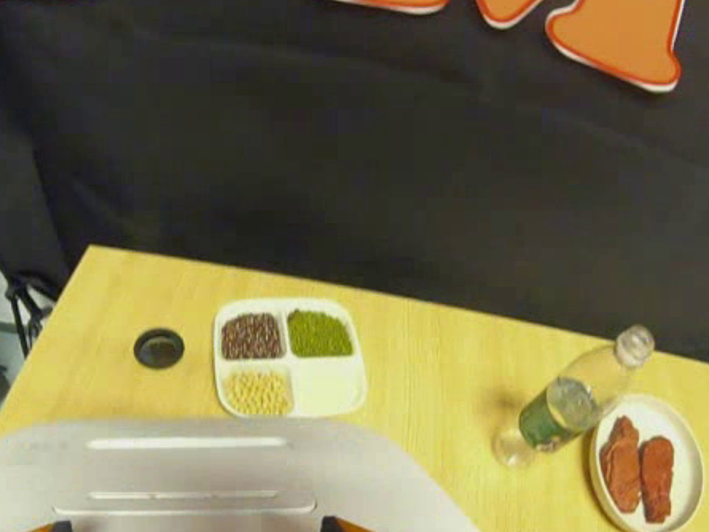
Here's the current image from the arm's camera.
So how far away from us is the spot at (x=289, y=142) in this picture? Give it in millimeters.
556
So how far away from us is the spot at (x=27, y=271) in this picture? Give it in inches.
35.6
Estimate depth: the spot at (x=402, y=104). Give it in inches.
19.5
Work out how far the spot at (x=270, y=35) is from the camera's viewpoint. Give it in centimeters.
45.7
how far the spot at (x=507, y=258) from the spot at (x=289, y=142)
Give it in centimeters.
30.6
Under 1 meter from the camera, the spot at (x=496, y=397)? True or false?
True
